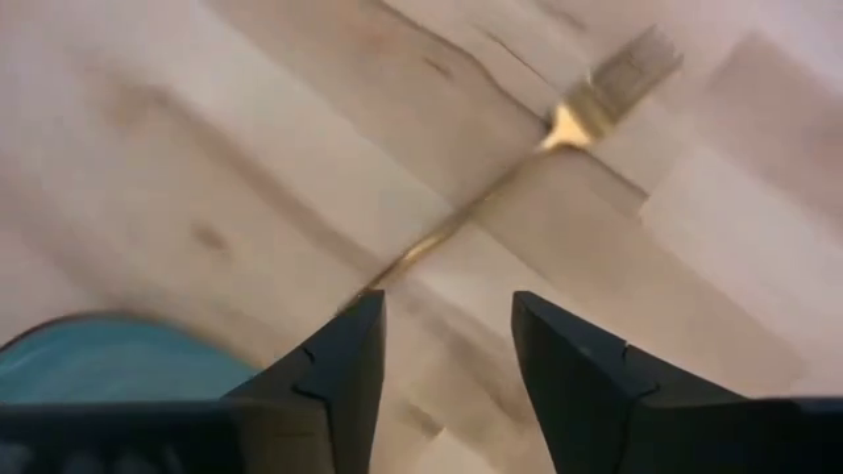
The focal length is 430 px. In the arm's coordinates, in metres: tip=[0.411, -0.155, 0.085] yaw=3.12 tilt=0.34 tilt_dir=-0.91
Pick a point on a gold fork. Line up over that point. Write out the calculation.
Gold fork: pixel (601, 99)
Where the gripper would land: (484, 260)
Gap right in the image ≈ 0.047 m
Gap up in the image ≈ 0.070 m
Image right, in the arm's axes = (cos(yaw), sin(yaw)) = (cos(3.12), sin(3.12)) = (-1.000, 0.022)
Image up, in the arm's axes = (-sin(yaw), cos(yaw)) = (-0.022, -1.000)
Move = gap right · image right + gap up · image up = 0.047 · (-1.000, 0.022) + 0.070 · (-0.022, -1.000) = (-0.049, -0.069) m
New position = tip + move = (0.411, -0.155) + (-0.049, -0.069) = (0.362, -0.224) m
Distance to move = √((-0.049)² + (-0.069)²) = 0.085 m
Lined up before moving (within 0.02 m)? 0.085 ≥ 0.02, so no
